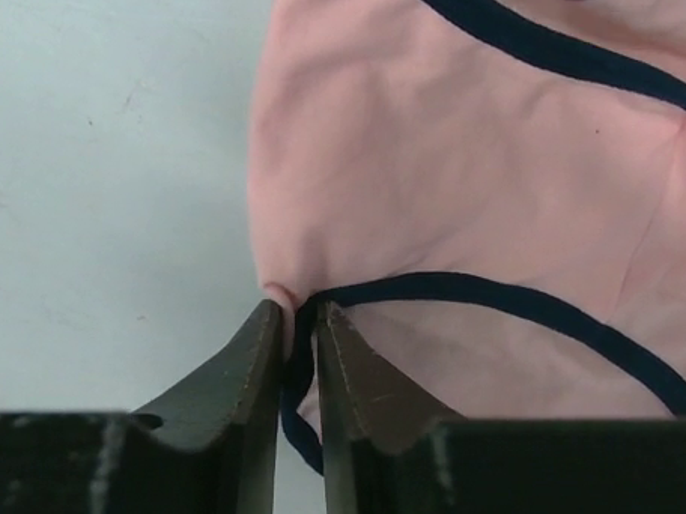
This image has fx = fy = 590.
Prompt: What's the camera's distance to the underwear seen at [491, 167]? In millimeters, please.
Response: 142 mm

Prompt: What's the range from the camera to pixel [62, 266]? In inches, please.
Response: 5.7 in

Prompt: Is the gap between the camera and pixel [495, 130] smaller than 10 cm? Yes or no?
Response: no

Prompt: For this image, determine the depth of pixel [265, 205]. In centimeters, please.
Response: 14.0 cm

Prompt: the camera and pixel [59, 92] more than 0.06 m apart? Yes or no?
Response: yes

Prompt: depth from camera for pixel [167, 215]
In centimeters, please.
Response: 14.4 cm

